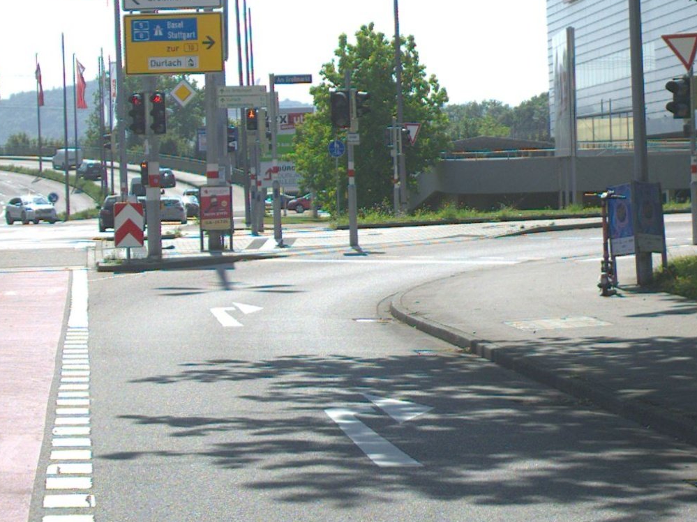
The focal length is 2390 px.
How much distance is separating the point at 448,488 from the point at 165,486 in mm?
1428

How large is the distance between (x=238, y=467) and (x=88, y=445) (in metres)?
1.50

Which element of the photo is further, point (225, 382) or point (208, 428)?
point (225, 382)

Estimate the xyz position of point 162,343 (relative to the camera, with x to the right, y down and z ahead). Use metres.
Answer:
(-1.83, 0.81, 23.53)

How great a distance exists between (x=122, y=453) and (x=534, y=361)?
23.6 feet

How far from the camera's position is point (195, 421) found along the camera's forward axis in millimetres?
15691

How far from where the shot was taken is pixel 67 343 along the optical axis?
23621mm

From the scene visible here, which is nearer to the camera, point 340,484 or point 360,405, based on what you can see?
point 340,484

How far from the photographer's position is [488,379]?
19055 millimetres

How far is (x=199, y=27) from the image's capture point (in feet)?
153

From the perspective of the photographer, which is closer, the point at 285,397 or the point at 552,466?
the point at 552,466

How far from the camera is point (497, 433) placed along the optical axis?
14.8 meters

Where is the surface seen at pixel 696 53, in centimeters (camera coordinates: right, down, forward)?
(626, -371, 4281)

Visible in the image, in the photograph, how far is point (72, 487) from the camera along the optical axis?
12076 millimetres

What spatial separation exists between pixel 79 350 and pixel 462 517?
38.6 feet

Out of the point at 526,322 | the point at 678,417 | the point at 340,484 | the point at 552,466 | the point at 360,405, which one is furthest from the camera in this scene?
the point at 526,322

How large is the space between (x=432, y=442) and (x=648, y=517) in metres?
3.55

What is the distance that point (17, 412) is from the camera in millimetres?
16290

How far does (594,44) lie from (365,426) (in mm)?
64560

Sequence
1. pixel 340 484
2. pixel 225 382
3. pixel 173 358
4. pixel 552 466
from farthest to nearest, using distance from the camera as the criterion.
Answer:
pixel 173 358 > pixel 225 382 > pixel 552 466 > pixel 340 484

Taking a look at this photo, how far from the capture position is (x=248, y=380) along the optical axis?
751 inches

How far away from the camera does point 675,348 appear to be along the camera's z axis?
2038cm

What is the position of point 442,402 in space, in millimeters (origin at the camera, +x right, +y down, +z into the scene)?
(670, 1005, 17067)
